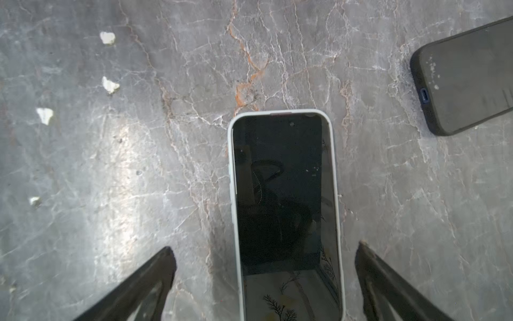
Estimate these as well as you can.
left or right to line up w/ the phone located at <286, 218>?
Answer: Relative to the end effector, the phone located at <286, 218> falls on the right.
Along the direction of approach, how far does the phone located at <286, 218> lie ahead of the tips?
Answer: Projected onto the approach axis, the distance from the fingertips to the phone located at <286, 218> comes to 3.6 cm.
